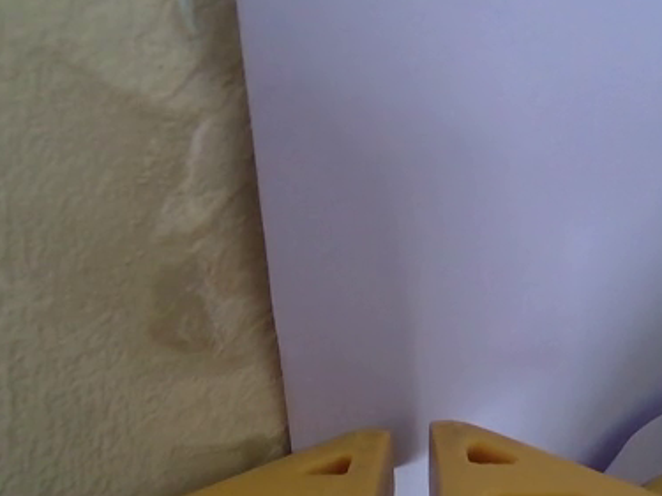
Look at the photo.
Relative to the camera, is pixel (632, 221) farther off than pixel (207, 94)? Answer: Yep
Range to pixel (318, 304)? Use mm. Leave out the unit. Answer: 80
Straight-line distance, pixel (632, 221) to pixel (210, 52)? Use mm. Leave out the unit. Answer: 74
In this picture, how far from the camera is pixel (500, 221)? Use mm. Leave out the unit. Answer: 90
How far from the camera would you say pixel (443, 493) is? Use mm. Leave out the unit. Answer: 74
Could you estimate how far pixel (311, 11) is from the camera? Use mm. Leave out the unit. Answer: 66
